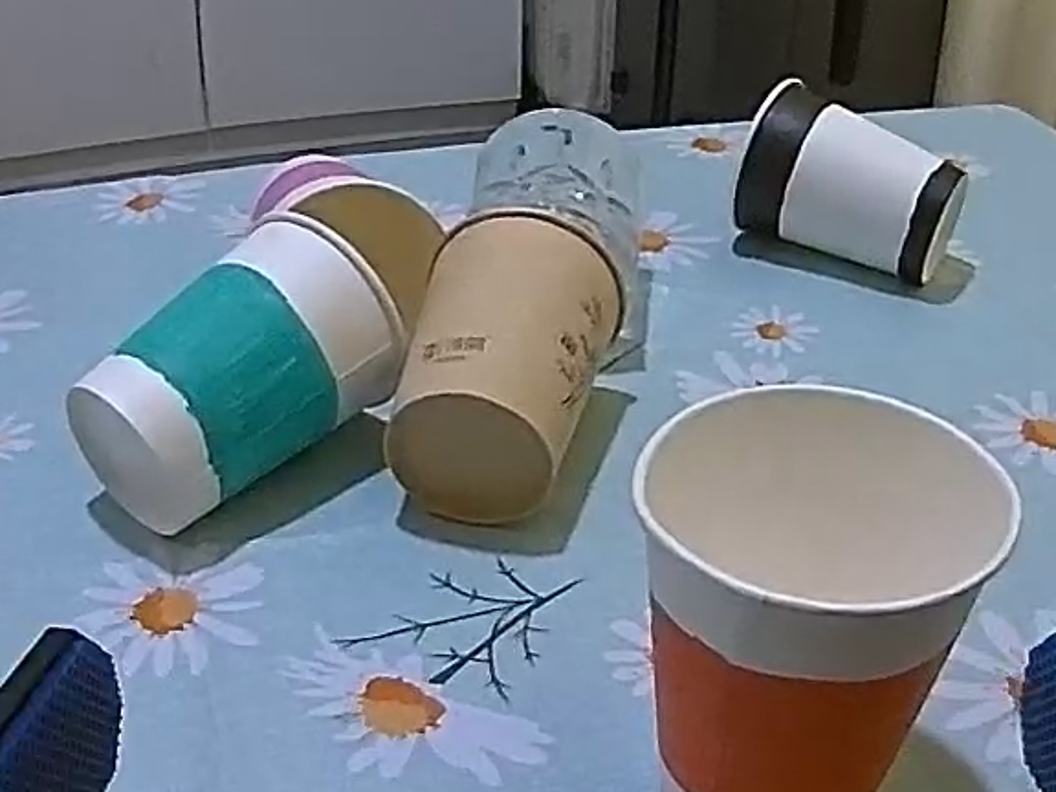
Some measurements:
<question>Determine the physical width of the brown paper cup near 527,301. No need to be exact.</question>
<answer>Approximately 5 cm</answer>
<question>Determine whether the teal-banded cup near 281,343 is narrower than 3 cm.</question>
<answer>No</answer>
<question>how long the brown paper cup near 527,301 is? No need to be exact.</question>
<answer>Approximately 10 cm</answer>
